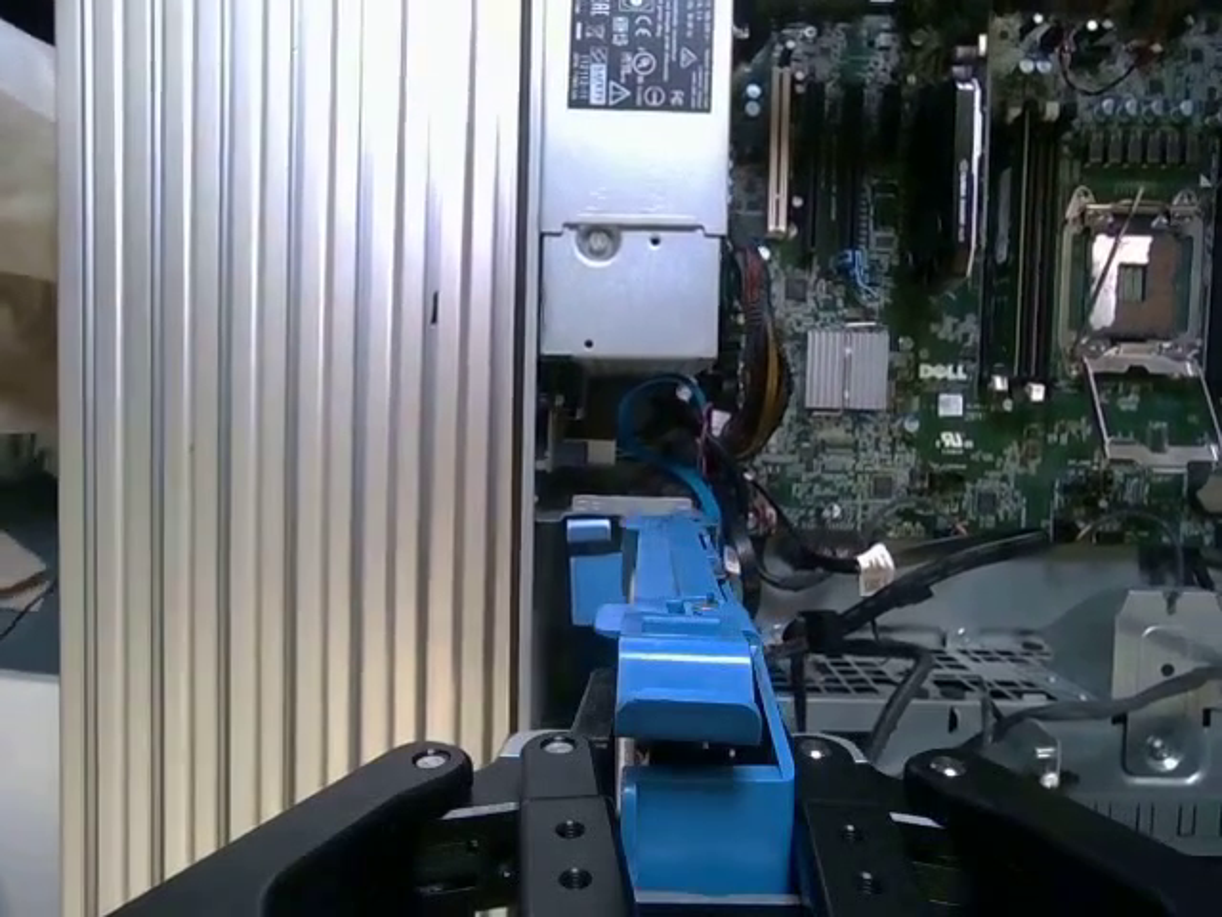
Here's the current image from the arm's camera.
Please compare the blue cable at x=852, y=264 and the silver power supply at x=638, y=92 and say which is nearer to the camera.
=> The silver power supply
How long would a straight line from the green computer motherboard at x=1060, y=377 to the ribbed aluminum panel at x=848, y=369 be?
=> 11.8 cm
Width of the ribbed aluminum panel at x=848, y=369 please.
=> 4.2 cm
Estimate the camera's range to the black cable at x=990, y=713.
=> 32.6 cm
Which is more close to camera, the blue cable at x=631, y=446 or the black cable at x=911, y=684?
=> The black cable
